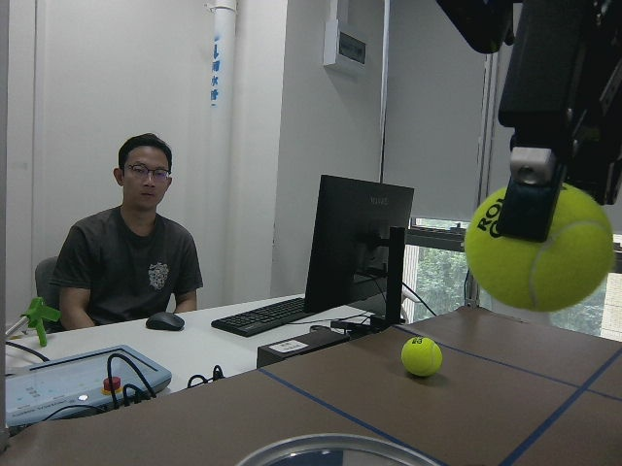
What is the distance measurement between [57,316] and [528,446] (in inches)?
42.32

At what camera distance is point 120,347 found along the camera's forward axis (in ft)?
3.370

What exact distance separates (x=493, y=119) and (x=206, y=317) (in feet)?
3.376

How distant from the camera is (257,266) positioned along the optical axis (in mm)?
2404

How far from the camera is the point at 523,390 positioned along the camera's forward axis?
2.469 ft

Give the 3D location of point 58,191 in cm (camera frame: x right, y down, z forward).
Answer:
(-118.1, -20.2, 211.0)

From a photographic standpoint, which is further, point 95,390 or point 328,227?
point 328,227

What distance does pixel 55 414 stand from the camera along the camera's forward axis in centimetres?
71.7

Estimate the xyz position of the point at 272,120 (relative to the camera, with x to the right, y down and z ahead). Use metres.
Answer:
(-0.195, -0.583, 2.302)

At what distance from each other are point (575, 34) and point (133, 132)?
2393 millimetres

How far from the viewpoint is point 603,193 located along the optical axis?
27.2cm

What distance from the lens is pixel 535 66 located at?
7.48 inches

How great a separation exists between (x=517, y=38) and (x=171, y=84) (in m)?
2.472

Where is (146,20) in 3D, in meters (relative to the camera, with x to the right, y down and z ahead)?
(-0.835, -1.088, 2.285)

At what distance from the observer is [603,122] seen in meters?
0.245

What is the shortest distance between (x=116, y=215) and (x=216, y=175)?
96.9cm

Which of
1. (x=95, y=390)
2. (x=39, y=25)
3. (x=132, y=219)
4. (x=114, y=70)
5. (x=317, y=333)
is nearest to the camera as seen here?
(x=95, y=390)

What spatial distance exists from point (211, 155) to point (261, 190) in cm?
36.8

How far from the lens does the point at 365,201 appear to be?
1.135m

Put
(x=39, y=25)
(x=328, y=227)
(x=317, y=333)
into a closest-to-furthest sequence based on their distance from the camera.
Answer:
(x=328, y=227) → (x=317, y=333) → (x=39, y=25)

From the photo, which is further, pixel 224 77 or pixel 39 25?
pixel 224 77

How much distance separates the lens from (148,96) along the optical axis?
233.6 cm

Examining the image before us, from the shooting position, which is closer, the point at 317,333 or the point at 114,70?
the point at 317,333
